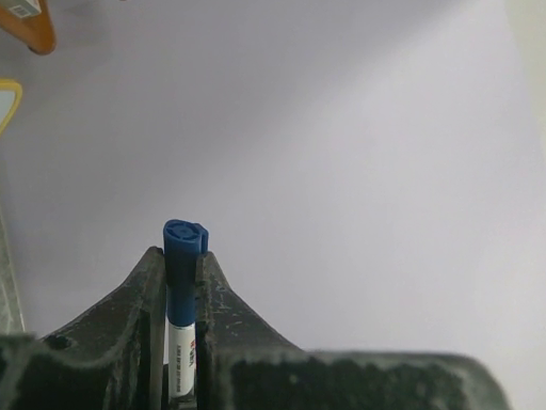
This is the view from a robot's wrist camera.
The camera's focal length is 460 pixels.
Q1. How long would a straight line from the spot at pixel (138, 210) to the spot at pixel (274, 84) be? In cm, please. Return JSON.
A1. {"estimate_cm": 30.4}

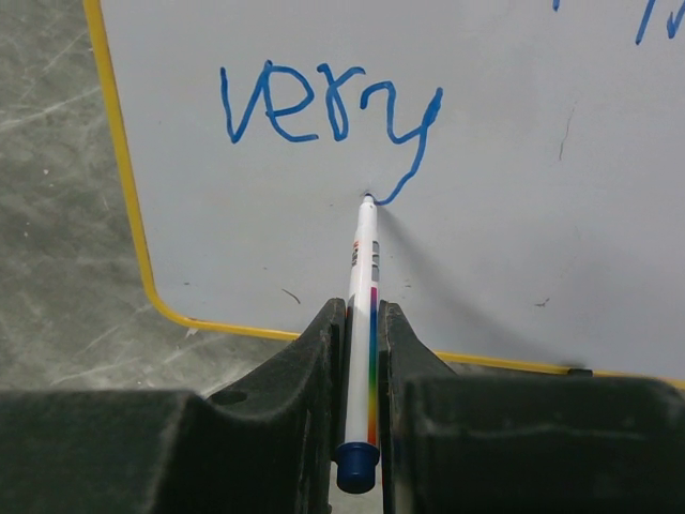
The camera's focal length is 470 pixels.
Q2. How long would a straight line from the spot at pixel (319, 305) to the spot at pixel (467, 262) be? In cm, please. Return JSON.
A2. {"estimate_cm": 8.3}

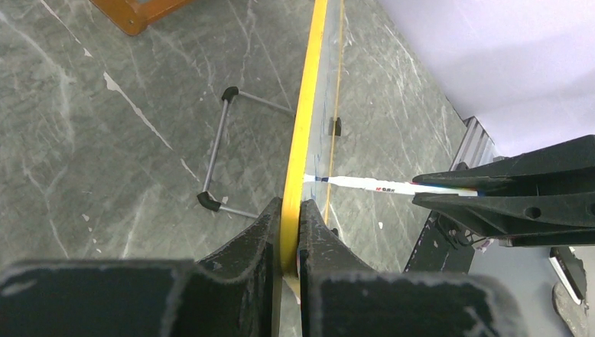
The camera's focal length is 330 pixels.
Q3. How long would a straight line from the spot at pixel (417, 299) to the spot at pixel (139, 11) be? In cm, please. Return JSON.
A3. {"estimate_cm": 39.3}

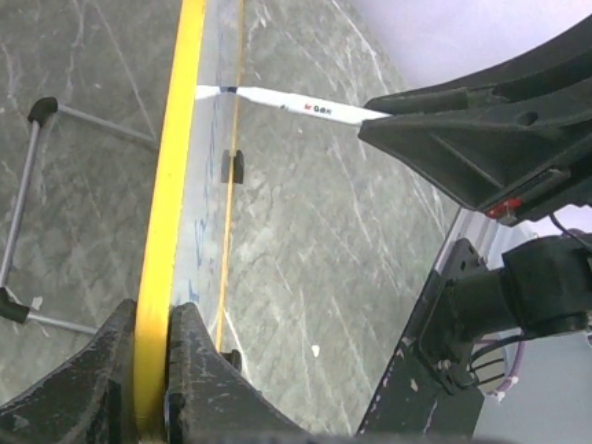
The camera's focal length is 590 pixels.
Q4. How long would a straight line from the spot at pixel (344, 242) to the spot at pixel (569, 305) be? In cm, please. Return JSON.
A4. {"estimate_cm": 19.7}

